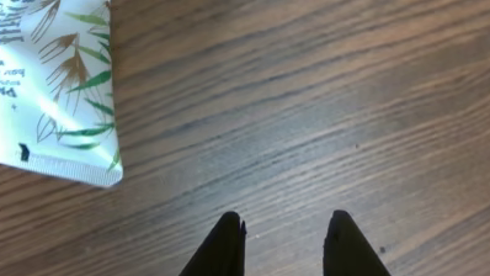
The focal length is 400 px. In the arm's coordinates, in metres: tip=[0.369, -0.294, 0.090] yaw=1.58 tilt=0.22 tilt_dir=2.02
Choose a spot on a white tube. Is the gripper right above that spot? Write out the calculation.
White tube: pixel (24, 16)
Where the gripper would land: (234, 93)
Gap right in the picture ≈ -0.068 m
Gap up in the picture ≈ 0.043 m
Picture right, in the arm's axes = (cos(yaw), sin(yaw)) = (cos(1.58), sin(1.58)) = (-0.009, 1.000)
Picture up, in the arm's axes = (-sin(yaw), cos(yaw)) = (-1.000, -0.009)
Move = gap right × picture right + gap up × picture up = -0.068 × (-0.009, 1.000) + 0.043 × (-1.000, -0.009) = (-0.042, -0.068) m
New position = tip + move = (0.369, -0.294) + (-0.042, -0.068) = (0.327, -0.362) m
Distance to move = √((-0.042)² + (-0.068)²) = 0.080 m
Lined up (within 0.02 m)? 0.080 ≥ 0.02, so no
